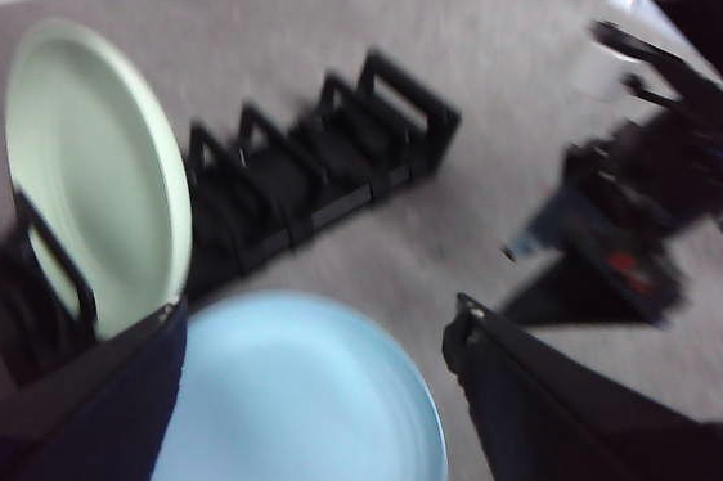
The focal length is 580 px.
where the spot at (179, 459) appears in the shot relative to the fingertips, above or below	below
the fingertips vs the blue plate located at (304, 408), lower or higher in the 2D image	higher
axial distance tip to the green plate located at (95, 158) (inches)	10.2
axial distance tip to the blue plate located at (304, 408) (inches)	8.3
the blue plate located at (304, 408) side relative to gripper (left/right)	left
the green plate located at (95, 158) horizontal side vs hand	left
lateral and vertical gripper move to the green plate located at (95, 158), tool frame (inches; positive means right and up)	[-5.9, -1.6]
